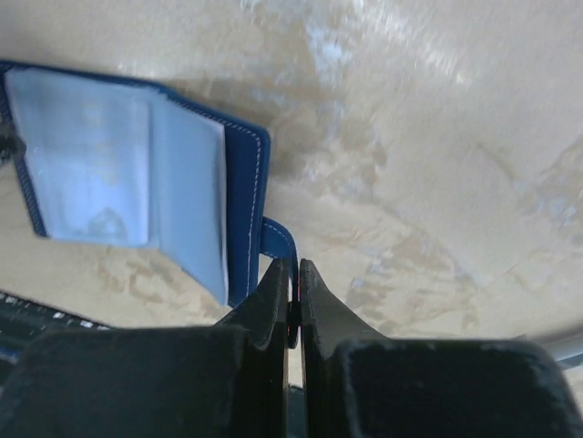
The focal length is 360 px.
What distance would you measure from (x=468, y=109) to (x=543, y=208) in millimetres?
81

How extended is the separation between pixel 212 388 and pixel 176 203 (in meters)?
0.168

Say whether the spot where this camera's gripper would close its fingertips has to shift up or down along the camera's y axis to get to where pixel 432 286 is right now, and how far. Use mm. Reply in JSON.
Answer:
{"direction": "down", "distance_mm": 24}

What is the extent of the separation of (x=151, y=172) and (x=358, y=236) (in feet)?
0.410

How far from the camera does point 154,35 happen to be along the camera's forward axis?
0.165 meters

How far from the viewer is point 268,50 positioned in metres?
0.167

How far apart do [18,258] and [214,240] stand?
6.42 inches

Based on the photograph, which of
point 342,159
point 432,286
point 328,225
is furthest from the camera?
point 432,286

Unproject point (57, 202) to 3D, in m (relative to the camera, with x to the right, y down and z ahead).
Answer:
(-0.135, -0.013, 0.198)

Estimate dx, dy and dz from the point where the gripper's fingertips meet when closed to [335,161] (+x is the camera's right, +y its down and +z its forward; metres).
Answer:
(0.022, -0.053, 0.047)

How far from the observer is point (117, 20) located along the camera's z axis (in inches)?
6.37

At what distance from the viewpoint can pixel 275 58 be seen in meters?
0.169

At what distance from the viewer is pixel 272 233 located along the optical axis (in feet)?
0.522

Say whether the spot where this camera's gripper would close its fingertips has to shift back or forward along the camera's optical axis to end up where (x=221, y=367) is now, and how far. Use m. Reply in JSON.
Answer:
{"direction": "back", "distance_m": 0.116}

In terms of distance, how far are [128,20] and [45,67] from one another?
0.051m

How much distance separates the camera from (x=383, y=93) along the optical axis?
0.177 meters

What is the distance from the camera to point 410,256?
0.229 metres

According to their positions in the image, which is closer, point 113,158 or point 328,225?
point 113,158

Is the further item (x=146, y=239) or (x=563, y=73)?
(x=146, y=239)

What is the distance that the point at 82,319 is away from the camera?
0.268 meters

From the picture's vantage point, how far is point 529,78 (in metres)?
0.171

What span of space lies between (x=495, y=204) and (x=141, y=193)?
0.202 meters

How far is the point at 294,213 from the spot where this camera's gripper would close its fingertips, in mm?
70

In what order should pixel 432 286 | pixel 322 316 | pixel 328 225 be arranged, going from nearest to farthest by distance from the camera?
1. pixel 322 316
2. pixel 328 225
3. pixel 432 286

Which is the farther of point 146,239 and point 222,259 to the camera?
point 146,239

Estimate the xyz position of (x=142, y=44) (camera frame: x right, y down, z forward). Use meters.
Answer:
(-0.074, -0.085, 0.167)

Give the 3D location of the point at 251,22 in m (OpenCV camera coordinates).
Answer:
(-0.021, -0.092, 0.161)
